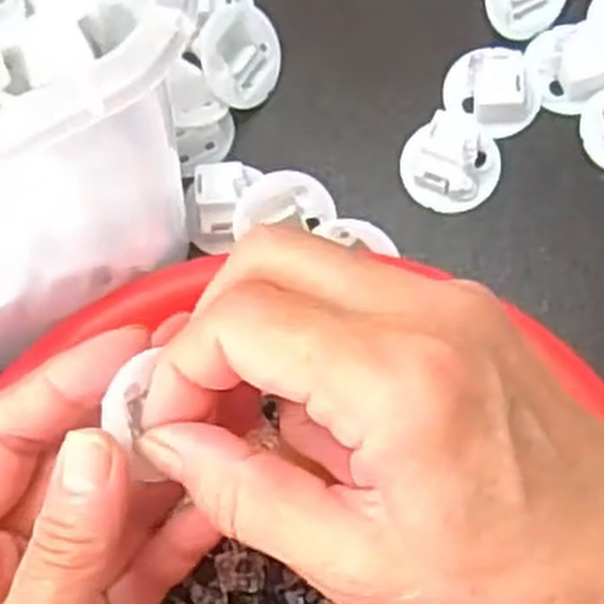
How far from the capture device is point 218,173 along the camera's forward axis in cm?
31.5

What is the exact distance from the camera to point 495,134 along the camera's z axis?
32.1cm

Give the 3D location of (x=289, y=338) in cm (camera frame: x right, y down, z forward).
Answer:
(-0.2, 0.8, 19.1)

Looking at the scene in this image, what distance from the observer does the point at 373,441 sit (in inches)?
7.15

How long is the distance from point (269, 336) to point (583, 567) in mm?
82

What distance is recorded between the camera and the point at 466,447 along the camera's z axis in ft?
0.593

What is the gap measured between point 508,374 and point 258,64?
0.182 metres

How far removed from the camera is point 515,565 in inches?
7.42

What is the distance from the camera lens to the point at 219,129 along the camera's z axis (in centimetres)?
32.9

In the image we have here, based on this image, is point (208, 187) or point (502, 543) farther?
point (208, 187)

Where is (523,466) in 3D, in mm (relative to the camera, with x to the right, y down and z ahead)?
(46, 34, 187)

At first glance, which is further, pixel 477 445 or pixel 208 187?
pixel 208 187

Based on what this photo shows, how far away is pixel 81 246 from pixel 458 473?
14.4cm

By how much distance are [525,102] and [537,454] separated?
166mm

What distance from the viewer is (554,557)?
188 millimetres

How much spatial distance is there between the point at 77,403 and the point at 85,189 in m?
0.072

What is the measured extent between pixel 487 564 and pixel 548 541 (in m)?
0.014

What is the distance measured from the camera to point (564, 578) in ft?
0.616

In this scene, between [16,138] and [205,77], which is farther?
[205,77]

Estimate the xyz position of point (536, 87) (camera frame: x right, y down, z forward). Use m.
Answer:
(0.081, -0.073, 0.324)

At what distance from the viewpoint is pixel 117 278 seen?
291 mm
